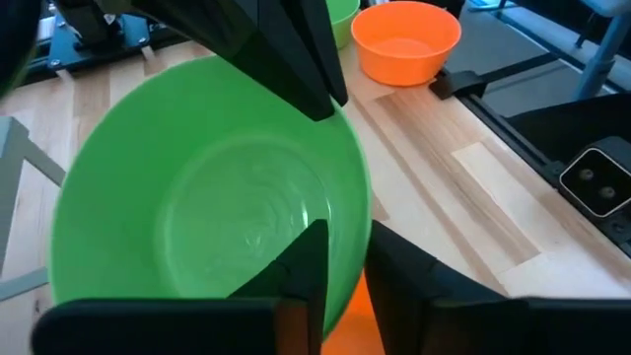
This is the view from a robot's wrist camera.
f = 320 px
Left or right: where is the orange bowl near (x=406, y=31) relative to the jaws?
right
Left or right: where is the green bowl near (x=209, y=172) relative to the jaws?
left
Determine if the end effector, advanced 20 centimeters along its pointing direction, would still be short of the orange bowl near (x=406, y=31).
Yes
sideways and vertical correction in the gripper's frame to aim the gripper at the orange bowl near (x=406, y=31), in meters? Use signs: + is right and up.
[0.100, 0.096]
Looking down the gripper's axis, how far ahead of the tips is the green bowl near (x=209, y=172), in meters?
0.052
